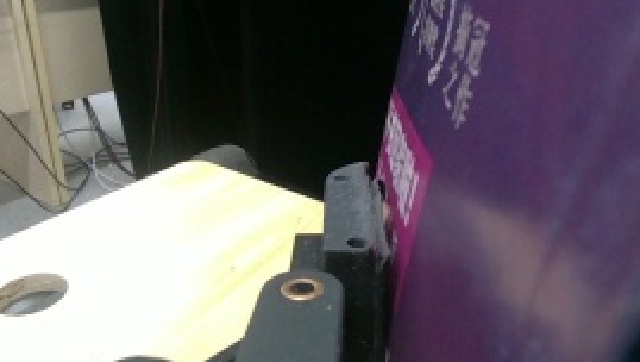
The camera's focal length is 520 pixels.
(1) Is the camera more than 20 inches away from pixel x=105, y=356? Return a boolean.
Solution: false
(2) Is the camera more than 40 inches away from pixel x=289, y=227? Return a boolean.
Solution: false
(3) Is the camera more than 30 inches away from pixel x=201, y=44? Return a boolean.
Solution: true
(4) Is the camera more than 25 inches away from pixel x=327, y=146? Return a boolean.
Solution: true
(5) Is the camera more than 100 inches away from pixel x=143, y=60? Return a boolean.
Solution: false
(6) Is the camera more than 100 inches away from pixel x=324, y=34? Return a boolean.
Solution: false
